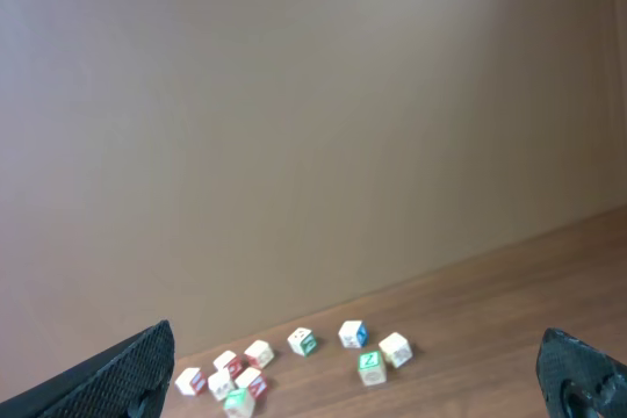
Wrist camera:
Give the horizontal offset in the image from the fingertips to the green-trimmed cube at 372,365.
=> 19 mm to the right
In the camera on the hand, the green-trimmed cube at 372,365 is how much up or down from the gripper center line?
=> 330 mm down
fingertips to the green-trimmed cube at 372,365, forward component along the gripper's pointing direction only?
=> approx. 300 mm
